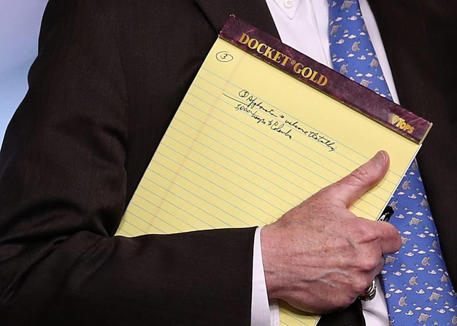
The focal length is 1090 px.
Estimate how far from the lens pixel (311, 259) is. A rough figure will do.
39in
At what distance from the camera does pixel (44, 223) appear? A rough figure will do.
39in
Give me the range from the camera to the handwritten note. A rough figure will do.
40in
Let me know the depth of pixel (265, 261). A rough figure will do.
39in
Does pixel (384, 130) sit beyond the 80in mark from the camera? Yes or no?
no
Straight-line distance, the handwritten note at (255, 153) to pixel (265, 261)? A rough figure will do.
4in
